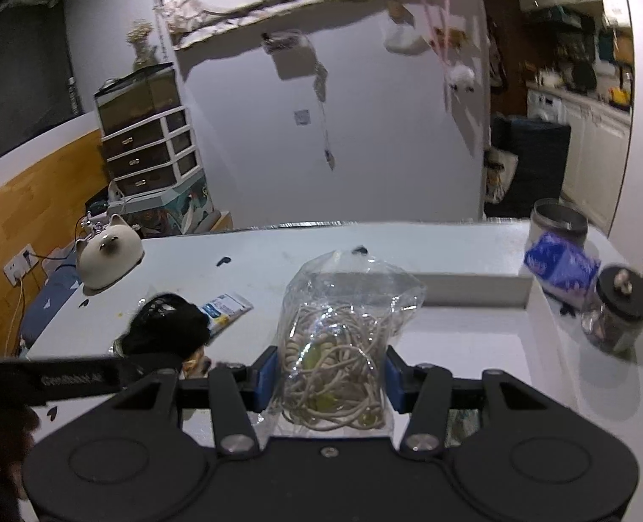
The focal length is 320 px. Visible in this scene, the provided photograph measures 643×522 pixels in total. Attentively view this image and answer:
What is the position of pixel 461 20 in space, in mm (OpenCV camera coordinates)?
(462, -824, 755)

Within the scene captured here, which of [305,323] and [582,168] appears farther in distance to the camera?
[582,168]

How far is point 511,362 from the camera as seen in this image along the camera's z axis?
31.1 cm

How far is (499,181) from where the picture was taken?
1.117 meters

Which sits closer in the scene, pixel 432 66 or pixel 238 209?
pixel 432 66

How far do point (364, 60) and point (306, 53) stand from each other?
0.205m

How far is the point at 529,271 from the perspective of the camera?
0.399m

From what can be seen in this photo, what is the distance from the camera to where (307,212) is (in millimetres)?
1324

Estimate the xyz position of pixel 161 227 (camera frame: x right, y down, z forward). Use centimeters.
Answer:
(-61.2, -13.4, 109.5)

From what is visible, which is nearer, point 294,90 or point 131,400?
point 131,400

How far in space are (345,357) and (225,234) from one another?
2.022 feet

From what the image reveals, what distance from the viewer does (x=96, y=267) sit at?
0.567 m

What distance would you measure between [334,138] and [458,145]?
46.9 centimetres

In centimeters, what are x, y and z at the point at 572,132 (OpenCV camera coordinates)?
(187.6, -100.5, 166.4)

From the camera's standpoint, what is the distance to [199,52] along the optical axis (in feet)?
3.191

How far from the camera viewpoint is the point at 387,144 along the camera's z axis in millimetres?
1101

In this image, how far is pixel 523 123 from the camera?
967 millimetres

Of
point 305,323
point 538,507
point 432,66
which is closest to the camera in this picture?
point 538,507

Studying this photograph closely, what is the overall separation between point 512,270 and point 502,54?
10.227ft

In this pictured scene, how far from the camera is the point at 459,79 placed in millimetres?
855

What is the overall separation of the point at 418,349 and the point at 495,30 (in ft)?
11.010

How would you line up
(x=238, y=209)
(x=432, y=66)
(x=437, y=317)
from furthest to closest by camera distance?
(x=238, y=209), (x=432, y=66), (x=437, y=317)

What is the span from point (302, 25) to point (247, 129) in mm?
469
